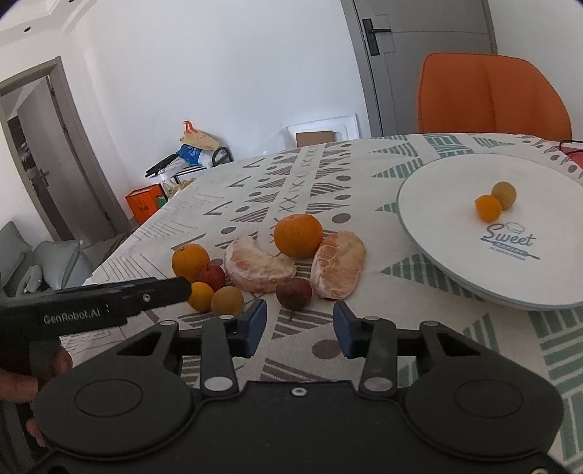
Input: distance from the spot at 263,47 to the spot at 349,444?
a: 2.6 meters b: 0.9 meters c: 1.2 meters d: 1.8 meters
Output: d
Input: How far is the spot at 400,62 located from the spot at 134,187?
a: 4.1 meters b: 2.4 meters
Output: b
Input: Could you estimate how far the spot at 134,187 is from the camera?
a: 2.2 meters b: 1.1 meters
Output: a
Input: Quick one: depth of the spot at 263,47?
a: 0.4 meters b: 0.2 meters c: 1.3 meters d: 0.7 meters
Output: c
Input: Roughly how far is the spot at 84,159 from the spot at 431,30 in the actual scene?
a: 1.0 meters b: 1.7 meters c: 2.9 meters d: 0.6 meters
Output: c
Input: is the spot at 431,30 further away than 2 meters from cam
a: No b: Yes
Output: a
